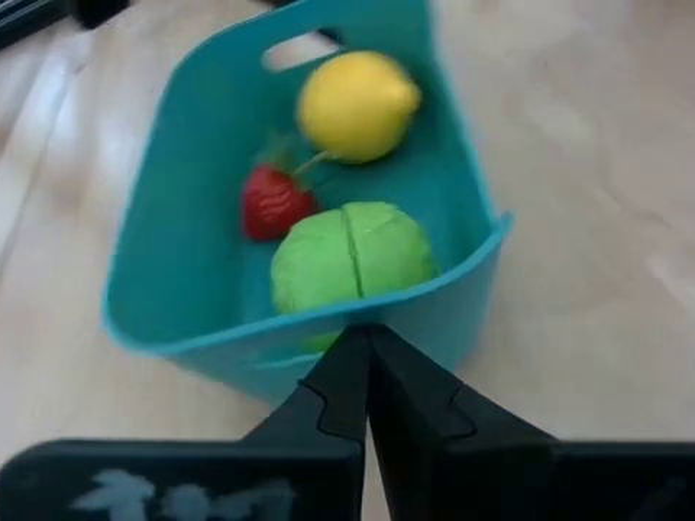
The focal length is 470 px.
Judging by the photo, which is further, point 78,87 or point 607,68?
point 78,87

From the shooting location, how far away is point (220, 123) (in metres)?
0.206

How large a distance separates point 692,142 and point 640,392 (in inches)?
3.81

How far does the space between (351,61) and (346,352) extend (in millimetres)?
132

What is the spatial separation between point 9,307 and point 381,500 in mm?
219

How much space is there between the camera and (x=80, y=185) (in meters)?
0.283

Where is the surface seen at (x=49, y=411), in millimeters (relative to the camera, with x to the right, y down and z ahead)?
(-125, 63, 186)

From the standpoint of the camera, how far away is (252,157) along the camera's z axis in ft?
0.724

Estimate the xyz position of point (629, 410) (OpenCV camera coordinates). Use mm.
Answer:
(75, 40, 129)

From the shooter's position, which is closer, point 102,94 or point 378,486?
point 378,486

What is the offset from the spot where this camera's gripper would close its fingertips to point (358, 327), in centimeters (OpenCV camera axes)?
(-0.1, -0.4, -0.8)

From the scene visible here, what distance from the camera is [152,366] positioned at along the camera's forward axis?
7.24 inches

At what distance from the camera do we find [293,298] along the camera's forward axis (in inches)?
5.23

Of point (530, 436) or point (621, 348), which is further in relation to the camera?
point (621, 348)

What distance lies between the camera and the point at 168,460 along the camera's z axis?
3.3cm

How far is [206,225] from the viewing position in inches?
7.25

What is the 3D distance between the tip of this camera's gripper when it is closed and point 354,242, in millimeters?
33

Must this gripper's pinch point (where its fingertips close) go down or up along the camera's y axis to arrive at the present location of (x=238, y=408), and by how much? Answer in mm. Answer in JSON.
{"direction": "down", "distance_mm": 34}

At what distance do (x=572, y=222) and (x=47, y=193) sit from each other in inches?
11.87

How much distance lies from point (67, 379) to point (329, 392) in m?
0.175

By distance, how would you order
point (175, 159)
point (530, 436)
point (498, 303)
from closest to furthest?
point (530, 436), point (498, 303), point (175, 159)

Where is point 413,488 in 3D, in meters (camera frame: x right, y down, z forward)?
(0.010, 0.034, 0.069)

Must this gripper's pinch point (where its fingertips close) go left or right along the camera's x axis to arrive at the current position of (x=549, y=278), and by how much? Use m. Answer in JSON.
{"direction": "right", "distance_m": 0.062}

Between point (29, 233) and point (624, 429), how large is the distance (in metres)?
0.308

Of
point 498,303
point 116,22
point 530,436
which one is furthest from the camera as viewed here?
point 116,22

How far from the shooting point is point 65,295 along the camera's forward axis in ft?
0.740

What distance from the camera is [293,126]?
0.744 feet
